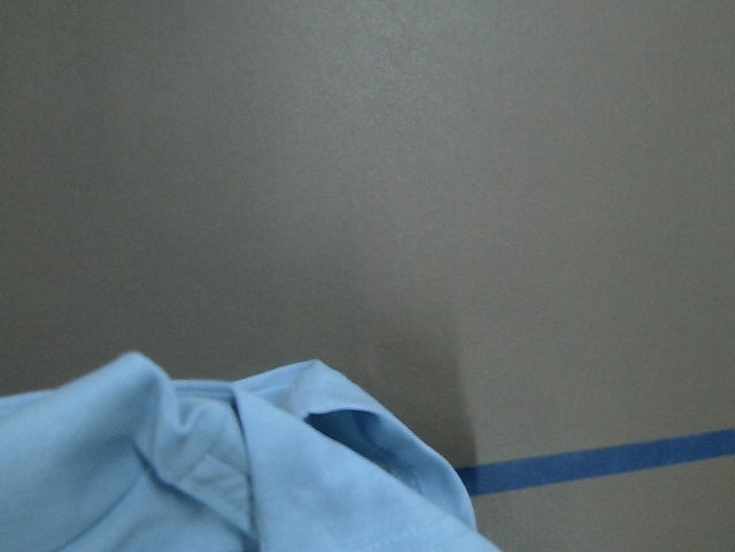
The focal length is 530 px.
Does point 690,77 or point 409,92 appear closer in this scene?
point 409,92

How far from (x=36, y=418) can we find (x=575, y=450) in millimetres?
171

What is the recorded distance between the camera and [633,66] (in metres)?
0.206

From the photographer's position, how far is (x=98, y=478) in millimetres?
152

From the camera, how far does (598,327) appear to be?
193mm

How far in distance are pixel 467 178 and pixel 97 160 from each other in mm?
120

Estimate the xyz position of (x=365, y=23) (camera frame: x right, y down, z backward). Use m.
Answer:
(-0.001, -0.087, -0.184)

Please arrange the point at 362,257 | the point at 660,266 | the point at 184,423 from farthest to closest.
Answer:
1. the point at 660,266
2. the point at 362,257
3. the point at 184,423

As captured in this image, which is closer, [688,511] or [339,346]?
[339,346]

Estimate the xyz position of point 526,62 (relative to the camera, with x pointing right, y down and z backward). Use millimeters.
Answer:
(58, -78, -196)

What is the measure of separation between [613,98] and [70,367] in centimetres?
21.0

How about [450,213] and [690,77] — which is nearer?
[450,213]

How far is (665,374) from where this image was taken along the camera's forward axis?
198 millimetres

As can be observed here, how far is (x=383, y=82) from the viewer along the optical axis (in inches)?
7.22

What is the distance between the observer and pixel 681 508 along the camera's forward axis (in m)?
0.195

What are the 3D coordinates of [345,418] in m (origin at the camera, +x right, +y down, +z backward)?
(-0.007, 0.044, -0.164)

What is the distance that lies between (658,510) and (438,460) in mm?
94

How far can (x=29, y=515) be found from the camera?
0.479 feet

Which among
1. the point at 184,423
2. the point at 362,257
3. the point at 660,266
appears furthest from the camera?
the point at 660,266

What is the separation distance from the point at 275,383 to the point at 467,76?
0.126 metres

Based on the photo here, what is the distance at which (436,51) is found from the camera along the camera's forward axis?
0.189 metres

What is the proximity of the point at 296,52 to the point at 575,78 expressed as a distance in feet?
0.342

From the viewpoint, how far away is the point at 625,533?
0.620ft
